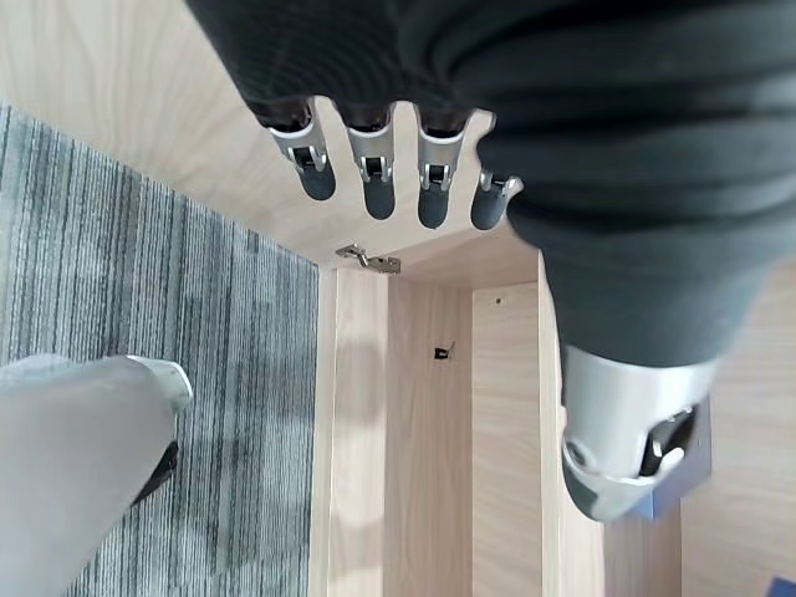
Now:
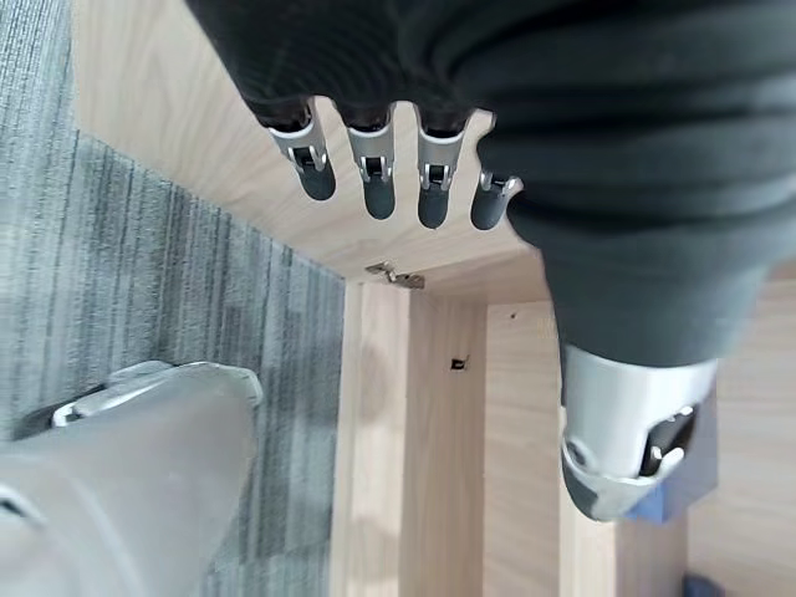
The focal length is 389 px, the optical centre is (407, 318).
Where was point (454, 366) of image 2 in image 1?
[437, 355]
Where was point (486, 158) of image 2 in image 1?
on the gripper
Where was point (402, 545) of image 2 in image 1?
[386, 545]
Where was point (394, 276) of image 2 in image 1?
[367, 259]
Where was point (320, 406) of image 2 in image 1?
[294, 402]
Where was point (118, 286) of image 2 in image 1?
[60, 278]
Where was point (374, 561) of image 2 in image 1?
[356, 563]
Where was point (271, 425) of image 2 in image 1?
[240, 425]
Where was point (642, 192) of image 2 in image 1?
on the gripper
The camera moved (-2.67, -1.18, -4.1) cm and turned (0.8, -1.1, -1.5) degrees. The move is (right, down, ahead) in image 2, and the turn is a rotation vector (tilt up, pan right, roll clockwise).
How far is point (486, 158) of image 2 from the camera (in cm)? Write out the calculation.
In image 1: it moves with the camera, so can't triangulate
Depth by eye ≈ 7.0 cm
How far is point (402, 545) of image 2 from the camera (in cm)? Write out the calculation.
In image 1: (386, 545)
Lens distortion: small
Without the rotation = (386, 545) rotated by (-0.8, 1.1, 1.5) degrees = (387, 552)
Shift in x = 387 - 402 = -15 px
Pixels from centre = 387 - 407 = -20 px
Depth = (focal length · move right - pixels from centre · move ahead) / shift = (389 · (-2.67) - (-20) · (-4.1)) / (-15) = (-1038.63 - 82) / (-15) = -1120.63 / (-15) = 74.7 cm
